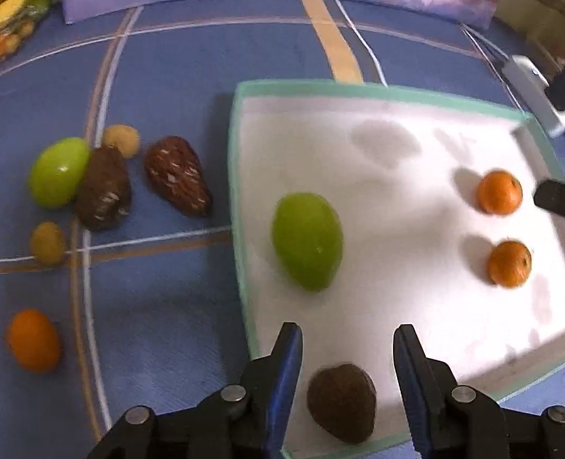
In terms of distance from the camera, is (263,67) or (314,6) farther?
(314,6)

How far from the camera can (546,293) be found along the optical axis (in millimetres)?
201

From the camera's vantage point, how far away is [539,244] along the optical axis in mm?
219

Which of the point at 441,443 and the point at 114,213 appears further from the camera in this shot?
the point at 114,213

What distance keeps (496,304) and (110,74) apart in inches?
14.46

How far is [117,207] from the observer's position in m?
0.173

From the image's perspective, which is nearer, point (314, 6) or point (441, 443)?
point (441, 443)

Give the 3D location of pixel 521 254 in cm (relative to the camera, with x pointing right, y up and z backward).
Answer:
(16.1, -1.5, -17.7)

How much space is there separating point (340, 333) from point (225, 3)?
350mm

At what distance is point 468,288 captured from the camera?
0.196 meters

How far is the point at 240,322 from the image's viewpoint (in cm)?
17.7

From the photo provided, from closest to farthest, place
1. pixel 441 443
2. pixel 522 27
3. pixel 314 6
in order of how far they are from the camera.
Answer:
pixel 441 443 < pixel 314 6 < pixel 522 27

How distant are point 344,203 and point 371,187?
2.5 cm

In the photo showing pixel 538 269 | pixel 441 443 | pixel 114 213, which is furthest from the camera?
pixel 538 269

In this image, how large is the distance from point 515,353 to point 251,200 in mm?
216

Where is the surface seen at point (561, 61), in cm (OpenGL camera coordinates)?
(49.1, 33.0, -37.7)

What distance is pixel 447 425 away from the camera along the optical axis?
0.060 metres

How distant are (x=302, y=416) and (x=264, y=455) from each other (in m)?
0.108

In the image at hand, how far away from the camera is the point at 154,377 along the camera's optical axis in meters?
0.159

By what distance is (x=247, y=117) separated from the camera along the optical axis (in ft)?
0.747

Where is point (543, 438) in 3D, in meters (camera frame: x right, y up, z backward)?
(0.057, -0.048, -0.045)

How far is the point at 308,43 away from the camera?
27.3cm

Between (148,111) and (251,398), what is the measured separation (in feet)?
0.728
